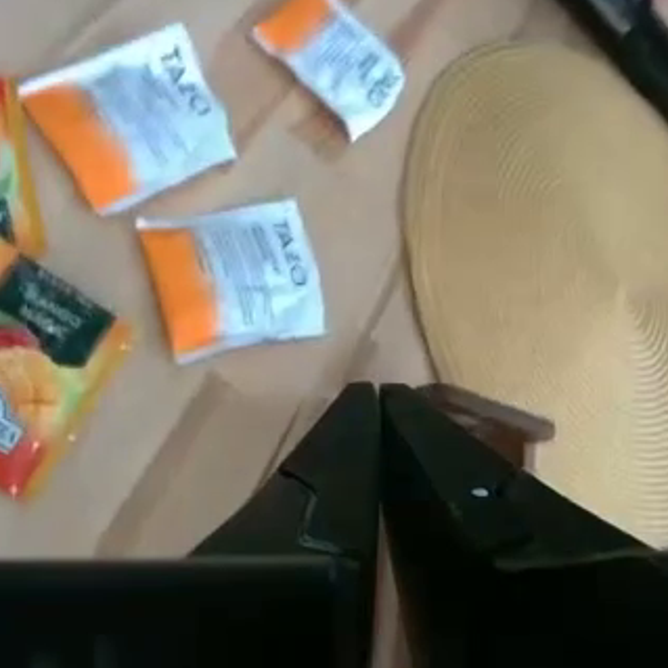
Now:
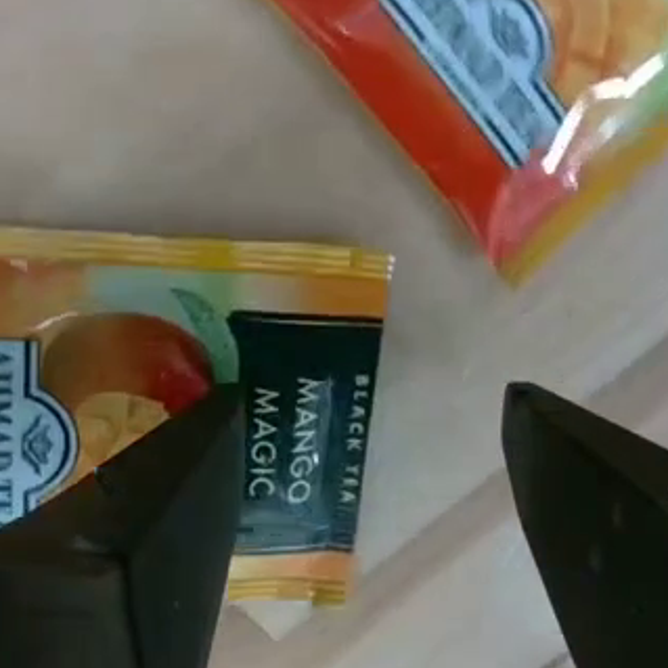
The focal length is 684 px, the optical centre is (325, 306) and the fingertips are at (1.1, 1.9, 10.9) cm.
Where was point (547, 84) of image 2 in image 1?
[11, 416]
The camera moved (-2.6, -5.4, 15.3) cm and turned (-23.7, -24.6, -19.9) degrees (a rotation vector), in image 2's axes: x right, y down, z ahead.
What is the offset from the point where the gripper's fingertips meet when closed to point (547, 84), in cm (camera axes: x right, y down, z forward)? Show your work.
In image 1: (11, 416)
Lens distortion: small
Corrected for the turn = (11, 416) rotated by (23.7, 24.6, 19.9) degrees = (348, 73)
Shift in x = 348 - 547 = -199 px
Pixels from centre = 348 - 325 = 23 px
Depth = (focal length * move right - pixels from centre * move ahead) / shift = (684 * (-2.6) - 23 * 15.3) / (-199) = (-1778.4 - 351.9) / (-199) = -2130.3 / (-199) = 10.7 cm
Right of the camera = (x - centre x) * depth / focal length = (547 - 325) * 10.7 / 684 = 3.5 cm
Down from the camera = (y - centre y) * depth / focal length = (84 - 306) * 10.7 / 684 = -3.5 cm
Offset = (right, down, depth) - fingertips = (3.5, -3.5, 10.7) - (1.1, 1.9, 10.9) = (2.4, -5.4, -0.2) cm
Is that point where the fingertips would close? no
